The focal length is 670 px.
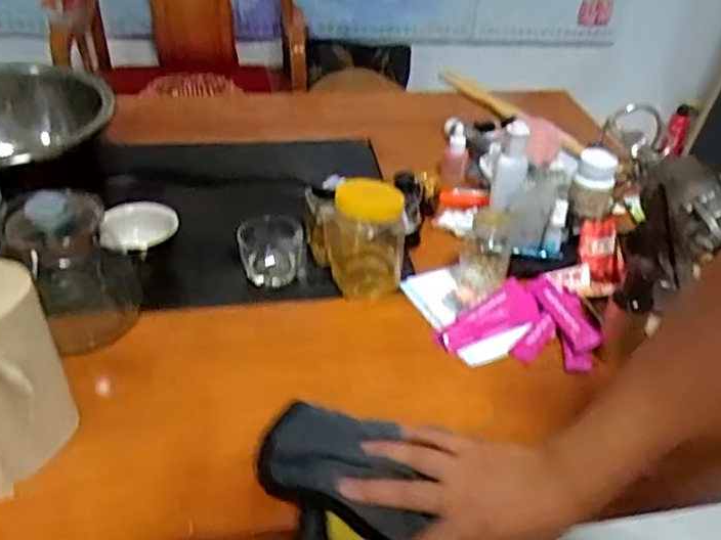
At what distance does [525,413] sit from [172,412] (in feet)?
1.026

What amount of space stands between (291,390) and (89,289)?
21.9 centimetres

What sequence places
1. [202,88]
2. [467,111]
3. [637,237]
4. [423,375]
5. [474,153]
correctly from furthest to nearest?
[202,88] → [467,111] → [474,153] → [637,237] → [423,375]

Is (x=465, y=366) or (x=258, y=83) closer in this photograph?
(x=465, y=366)

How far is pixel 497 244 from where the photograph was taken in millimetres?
710

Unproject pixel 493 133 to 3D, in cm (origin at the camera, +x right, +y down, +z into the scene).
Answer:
(19.8, -20.4, 98.8)

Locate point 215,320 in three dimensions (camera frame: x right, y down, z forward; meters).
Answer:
(-0.144, 0.050, 0.675)

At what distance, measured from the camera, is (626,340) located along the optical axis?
61.4 cm

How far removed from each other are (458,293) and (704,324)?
299mm

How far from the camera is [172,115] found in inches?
40.49

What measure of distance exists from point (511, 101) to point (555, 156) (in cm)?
28.9

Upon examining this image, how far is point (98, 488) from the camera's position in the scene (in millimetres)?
528

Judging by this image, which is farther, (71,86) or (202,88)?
(202,88)

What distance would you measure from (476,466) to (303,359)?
22.0 cm

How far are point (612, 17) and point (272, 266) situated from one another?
1787mm

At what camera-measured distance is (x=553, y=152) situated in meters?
0.930

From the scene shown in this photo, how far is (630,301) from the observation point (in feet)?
1.981

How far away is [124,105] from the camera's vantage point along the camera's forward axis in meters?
1.005

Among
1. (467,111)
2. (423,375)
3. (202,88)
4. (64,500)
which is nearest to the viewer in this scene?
(64,500)

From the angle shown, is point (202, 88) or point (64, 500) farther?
point (202, 88)

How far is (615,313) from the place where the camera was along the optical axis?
2.018 ft

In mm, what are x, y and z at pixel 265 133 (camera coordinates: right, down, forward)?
(-138, -200, 988)

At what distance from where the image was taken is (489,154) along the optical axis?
90.7 cm
